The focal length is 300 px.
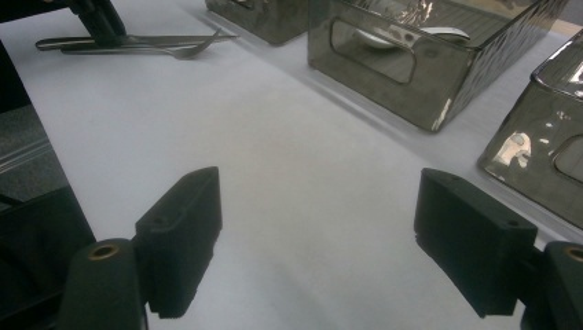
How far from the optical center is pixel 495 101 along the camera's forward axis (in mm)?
271

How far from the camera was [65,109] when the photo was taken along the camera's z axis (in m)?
0.276

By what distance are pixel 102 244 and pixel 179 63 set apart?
0.972 feet

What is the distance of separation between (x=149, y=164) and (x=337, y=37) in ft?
0.620

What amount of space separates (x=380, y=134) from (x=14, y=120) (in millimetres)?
1555

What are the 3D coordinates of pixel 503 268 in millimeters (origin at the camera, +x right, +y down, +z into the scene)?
(49, 24, 68)

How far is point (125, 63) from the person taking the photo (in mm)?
324

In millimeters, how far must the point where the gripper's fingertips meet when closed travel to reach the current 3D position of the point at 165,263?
61

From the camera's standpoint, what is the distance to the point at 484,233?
7.1 cm

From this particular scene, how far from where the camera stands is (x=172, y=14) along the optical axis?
1.306 ft

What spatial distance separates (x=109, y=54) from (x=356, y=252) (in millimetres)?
341

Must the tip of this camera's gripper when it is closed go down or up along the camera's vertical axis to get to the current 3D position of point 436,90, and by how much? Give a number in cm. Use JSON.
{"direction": "up", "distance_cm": 6.1}

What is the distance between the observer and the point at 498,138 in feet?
0.652

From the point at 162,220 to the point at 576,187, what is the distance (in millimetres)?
225

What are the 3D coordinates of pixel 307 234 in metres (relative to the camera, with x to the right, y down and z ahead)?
(0.010, 0.044, 0.191)

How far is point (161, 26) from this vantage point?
14.83 inches

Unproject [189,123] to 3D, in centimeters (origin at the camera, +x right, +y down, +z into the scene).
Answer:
(-8.9, -3.6, 26.0)

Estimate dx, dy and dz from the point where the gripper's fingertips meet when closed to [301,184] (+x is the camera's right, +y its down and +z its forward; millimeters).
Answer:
(-1, 8, 103)

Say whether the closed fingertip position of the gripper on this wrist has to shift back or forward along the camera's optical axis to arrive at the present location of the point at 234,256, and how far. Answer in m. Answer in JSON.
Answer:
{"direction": "forward", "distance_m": 0.069}

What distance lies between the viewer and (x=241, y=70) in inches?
12.21

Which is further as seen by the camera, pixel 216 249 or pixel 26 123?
pixel 26 123

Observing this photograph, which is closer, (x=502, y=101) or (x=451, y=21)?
(x=502, y=101)

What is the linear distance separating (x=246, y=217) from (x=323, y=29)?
0.591 ft

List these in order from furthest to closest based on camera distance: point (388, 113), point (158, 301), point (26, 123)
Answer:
point (26, 123), point (388, 113), point (158, 301)

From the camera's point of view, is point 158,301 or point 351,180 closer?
point 158,301

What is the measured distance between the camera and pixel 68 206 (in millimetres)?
328

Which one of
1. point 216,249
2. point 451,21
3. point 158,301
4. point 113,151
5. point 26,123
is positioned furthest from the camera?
point 26,123
